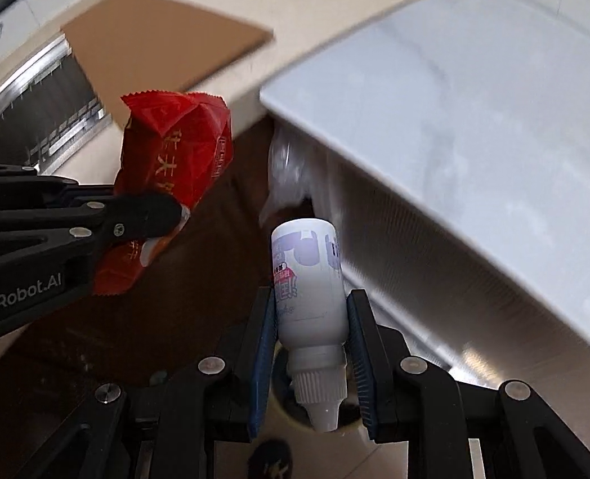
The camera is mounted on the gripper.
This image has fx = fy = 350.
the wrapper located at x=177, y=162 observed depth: 146 mm
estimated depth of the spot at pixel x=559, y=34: 316 mm
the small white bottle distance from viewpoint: 105 mm
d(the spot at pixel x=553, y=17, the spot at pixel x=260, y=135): 473 mm
